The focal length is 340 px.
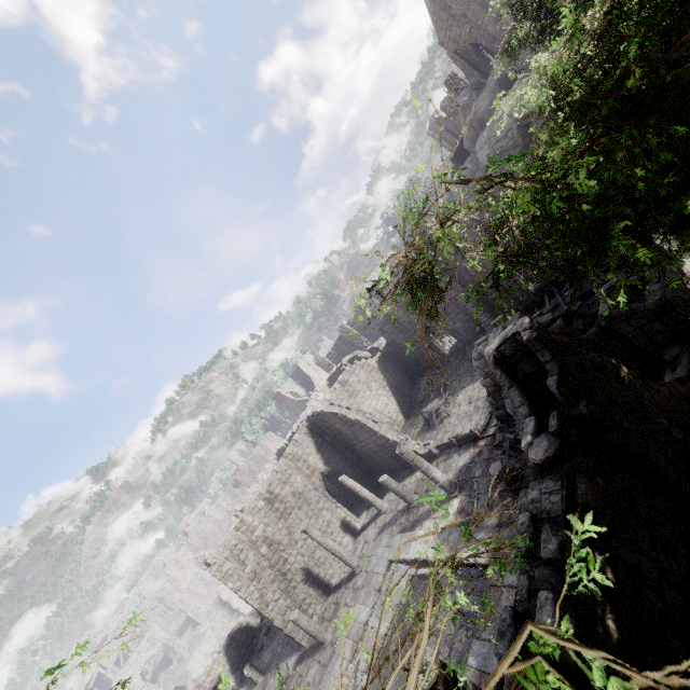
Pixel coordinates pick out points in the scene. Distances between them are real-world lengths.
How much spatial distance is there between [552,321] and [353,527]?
1821 centimetres

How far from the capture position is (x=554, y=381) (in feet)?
19.0

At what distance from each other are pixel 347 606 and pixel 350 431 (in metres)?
9.15

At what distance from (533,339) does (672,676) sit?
6.12 metres

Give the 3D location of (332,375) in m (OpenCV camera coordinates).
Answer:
(-1.33, 3.28, 36.88)

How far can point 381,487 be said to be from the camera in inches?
939

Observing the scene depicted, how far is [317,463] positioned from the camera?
78.2ft

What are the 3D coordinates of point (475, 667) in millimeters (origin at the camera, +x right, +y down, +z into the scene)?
(3468, 8548, 9133)

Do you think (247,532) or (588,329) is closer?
(588,329)

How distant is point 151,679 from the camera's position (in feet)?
182

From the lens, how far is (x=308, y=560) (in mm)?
20750

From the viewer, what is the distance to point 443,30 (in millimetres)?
29953

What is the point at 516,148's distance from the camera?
2361 cm

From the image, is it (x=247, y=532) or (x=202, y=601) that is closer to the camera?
(x=247, y=532)

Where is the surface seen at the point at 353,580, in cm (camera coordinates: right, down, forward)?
(44, 1293, 1894)

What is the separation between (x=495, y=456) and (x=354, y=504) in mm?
14822

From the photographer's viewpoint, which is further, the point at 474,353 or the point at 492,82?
the point at 492,82

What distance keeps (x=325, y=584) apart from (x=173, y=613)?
274 ft

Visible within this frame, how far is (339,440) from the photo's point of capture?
24422 millimetres

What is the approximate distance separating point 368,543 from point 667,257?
19.6 m

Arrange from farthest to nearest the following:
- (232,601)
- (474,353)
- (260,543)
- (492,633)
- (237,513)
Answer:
(232,601)
(237,513)
(260,543)
(474,353)
(492,633)

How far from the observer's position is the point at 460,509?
48.0 feet

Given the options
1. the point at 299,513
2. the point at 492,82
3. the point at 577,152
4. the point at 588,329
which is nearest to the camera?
the point at 577,152
